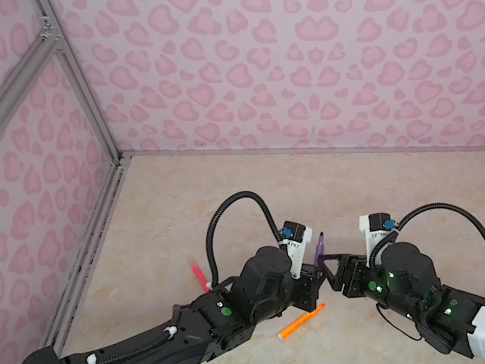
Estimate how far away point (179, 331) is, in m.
0.54
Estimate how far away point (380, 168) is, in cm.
119.0
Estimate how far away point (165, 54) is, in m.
1.02
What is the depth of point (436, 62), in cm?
105.3
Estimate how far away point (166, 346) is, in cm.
51.6
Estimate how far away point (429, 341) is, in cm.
60.1
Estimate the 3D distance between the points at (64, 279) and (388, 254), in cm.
81.9
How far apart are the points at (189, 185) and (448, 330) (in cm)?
80.0
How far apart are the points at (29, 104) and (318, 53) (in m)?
0.66
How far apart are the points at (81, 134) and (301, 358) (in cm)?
79.9
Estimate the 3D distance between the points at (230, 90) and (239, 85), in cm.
3.3
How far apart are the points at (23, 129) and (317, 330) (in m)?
0.75
